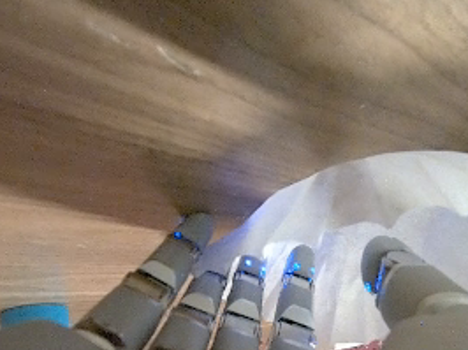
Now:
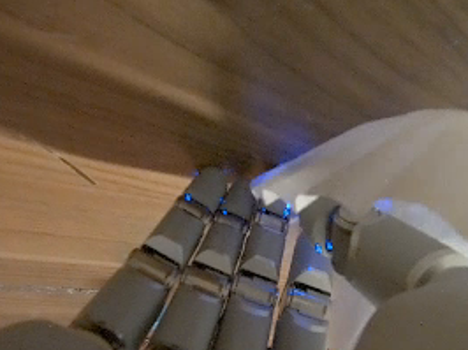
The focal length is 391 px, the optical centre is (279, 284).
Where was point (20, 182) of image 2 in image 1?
out of view
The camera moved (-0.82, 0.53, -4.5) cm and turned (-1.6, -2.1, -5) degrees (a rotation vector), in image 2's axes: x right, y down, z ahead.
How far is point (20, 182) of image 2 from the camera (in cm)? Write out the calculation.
Match in image 1: out of view, so can't triangulate
Estimated depth ≈ 14.4 cm
